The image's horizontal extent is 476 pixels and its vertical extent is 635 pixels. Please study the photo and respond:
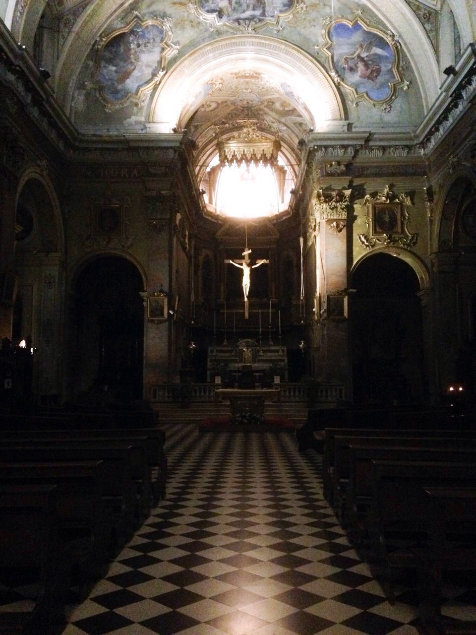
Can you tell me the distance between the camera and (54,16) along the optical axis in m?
18.9

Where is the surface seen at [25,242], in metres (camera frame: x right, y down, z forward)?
(-6.86, -2.42, 19.53)

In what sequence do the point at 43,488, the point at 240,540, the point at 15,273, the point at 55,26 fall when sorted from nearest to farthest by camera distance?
the point at 43,488 → the point at 240,540 → the point at 15,273 → the point at 55,26

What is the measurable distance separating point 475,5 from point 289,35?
7.16m

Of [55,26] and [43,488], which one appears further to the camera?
[55,26]

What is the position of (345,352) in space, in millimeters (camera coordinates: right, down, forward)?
(3599, 1172, 20344)

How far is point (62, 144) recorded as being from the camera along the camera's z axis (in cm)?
2011

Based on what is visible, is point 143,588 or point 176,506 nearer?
point 143,588

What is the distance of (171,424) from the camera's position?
56.4 feet

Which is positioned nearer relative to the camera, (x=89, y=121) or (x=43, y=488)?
(x=43, y=488)

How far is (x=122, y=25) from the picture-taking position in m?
20.2

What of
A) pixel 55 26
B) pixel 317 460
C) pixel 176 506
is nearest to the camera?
pixel 176 506

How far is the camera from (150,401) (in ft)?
62.4

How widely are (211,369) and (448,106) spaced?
1320 cm

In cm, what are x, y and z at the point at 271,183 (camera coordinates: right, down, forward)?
(194, -764, 3469)

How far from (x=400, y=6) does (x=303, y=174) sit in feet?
25.4

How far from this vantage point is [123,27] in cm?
2019

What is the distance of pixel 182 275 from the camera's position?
2522 centimetres

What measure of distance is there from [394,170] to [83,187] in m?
10.9

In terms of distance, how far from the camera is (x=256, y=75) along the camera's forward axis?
75.7ft

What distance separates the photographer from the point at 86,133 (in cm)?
2105

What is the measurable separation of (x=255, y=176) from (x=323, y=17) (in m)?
14.5

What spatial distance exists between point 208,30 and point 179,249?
26.0 feet
